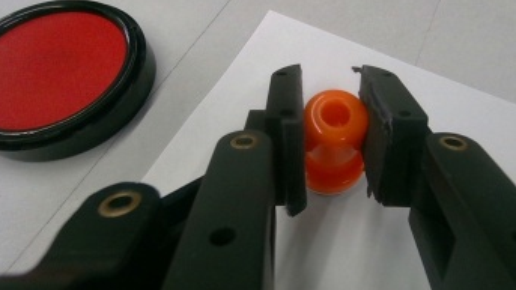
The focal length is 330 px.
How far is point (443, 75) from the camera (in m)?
0.136
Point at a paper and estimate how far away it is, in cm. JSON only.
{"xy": [346, 257], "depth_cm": 10.1}
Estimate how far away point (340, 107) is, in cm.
9.7
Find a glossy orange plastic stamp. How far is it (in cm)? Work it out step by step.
Position in the image: (336, 114)
Endpoints: (336, 90), (336, 193)
Size in pixels = 193 - 90 = 103 px
Actual size ≈ 3.3 cm
Depth = focal length · actual size / size in pixels = 330 · 3.3 / 103 = 10.6 cm
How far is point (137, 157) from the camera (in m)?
0.116
